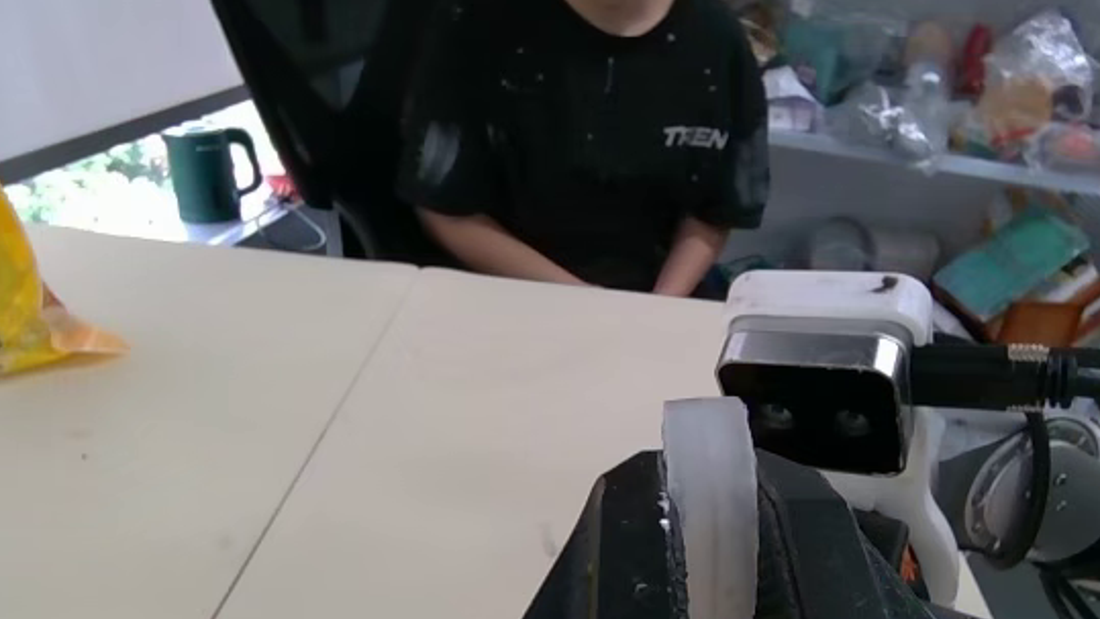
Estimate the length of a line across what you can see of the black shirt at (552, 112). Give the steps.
True span ≈ 44.8 cm
Edge pixels: (416, 89), (766, 149)
Span in the image = sqrt((766 - 416)^2 + (149 - 89)^2) = 355 px
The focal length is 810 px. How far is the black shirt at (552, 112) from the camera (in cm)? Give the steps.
Distance = focal length * true span / span in the image = 810 * 44.8 / 355 = 102.2 cm
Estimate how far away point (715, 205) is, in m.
1.053
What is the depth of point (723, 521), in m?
0.083
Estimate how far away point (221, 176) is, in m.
1.425
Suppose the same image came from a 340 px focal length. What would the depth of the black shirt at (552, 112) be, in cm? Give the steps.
Distance = focal length * true span / span in the image = 340 * 44.8 / 355 = 42.9 cm
